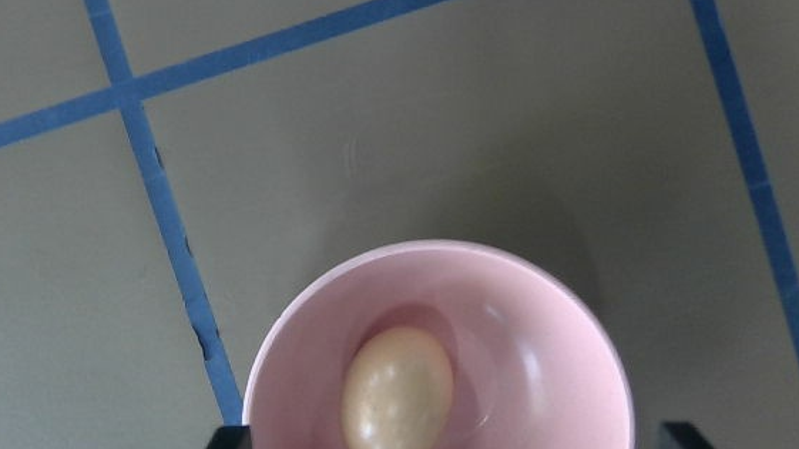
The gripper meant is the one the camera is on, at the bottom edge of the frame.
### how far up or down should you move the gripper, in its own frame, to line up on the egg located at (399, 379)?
2.0 centimetres down

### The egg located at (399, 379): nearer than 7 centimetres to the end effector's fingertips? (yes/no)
no

